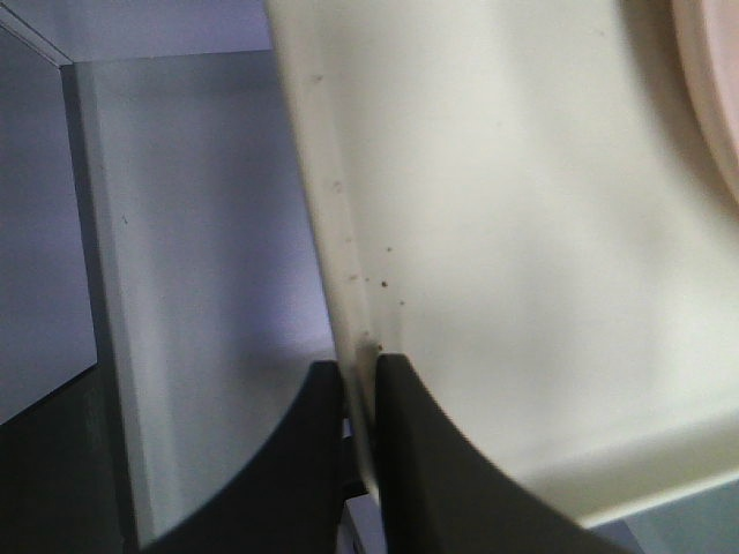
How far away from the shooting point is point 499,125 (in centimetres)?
14.2

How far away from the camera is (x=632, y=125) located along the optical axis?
0.488ft

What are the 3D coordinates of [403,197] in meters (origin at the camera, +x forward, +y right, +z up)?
(0.135, 0.011, 0.013)

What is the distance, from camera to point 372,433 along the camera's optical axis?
0.370 ft

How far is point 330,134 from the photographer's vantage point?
13.2 cm

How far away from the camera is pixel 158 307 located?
98.3 centimetres

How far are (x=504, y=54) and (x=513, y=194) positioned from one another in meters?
0.04

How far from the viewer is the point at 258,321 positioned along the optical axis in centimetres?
101.3

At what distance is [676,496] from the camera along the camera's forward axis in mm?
142

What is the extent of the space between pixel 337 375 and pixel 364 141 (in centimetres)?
5.8

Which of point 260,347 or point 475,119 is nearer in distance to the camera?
point 475,119

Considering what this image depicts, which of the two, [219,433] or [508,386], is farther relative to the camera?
[219,433]

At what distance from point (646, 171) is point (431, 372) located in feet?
0.25

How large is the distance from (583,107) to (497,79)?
0.02 meters

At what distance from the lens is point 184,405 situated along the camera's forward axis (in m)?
1.00

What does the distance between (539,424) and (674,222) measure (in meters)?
0.06

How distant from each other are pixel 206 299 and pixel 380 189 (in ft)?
2.96

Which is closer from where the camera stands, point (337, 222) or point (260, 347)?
point (337, 222)

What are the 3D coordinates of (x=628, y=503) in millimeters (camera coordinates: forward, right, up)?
(136, 64, -59)

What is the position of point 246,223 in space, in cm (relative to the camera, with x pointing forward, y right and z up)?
(100.3, -19.3, 5.2)

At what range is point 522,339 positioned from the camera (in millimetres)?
140
